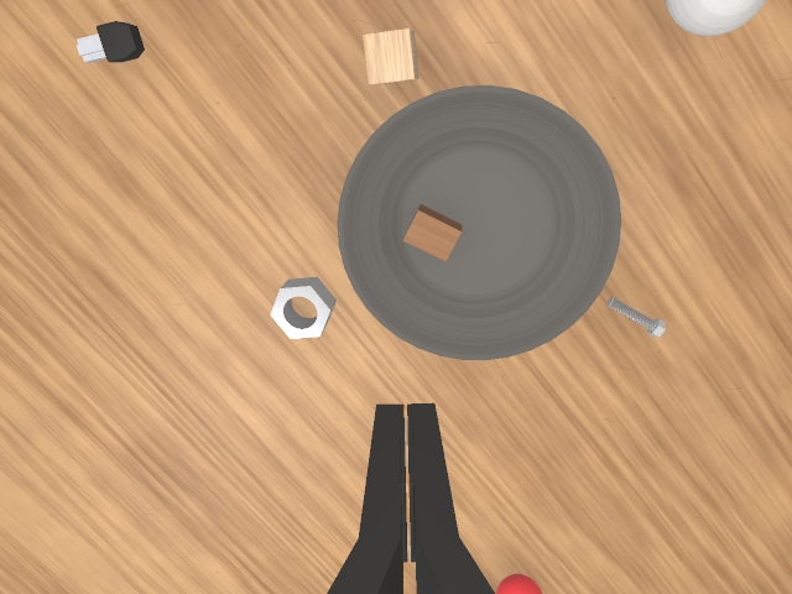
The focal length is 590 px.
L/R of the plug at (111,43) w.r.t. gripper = left
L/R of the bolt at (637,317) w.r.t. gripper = right
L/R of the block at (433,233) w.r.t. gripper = right
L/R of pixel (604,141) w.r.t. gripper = right
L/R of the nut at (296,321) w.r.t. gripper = left
